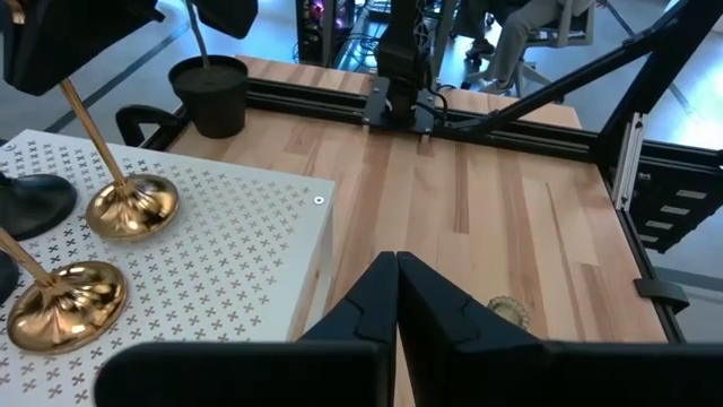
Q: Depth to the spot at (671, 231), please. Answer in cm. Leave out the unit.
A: 75.3
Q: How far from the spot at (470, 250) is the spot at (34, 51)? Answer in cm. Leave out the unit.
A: 48.4
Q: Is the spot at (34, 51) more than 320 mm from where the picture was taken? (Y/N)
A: N
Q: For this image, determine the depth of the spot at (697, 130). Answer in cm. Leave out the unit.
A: 249.8
